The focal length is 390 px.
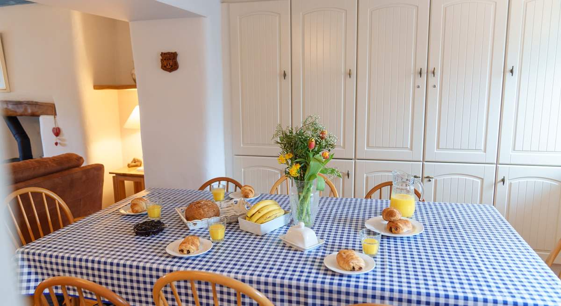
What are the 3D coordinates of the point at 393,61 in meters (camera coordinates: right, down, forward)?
(0.81, -0.66, 2.79)

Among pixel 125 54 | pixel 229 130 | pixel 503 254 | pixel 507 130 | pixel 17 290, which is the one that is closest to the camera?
pixel 17 290

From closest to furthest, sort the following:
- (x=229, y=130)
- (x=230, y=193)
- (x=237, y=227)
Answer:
(x=237, y=227)
(x=230, y=193)
(x=229, y=130)

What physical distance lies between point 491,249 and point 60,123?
4.42 metres

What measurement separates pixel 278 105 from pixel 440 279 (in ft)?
6.66

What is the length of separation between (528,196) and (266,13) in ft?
7.60

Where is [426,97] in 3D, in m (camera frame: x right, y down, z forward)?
(1.05, -0.40, 2.77)

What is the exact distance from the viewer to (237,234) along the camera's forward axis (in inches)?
65.7

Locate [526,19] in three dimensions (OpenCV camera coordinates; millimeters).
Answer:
(1621, -880, 2543)

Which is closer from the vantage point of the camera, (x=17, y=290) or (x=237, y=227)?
(x=17, y=290)

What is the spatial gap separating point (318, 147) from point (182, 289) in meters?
0.77

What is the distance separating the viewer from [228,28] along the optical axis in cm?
304

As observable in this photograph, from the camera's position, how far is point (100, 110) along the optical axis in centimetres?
426

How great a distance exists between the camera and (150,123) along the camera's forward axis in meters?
3.08

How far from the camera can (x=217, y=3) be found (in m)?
2.99

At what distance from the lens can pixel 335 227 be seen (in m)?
1.72

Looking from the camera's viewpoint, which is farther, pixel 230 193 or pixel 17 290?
pixel 230 193

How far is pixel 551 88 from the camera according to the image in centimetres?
257

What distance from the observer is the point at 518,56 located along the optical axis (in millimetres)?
2588

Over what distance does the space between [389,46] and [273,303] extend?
2.11 metres

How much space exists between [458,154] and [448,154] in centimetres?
7

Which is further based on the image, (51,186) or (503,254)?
(51,186)

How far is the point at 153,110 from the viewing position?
10.0ft
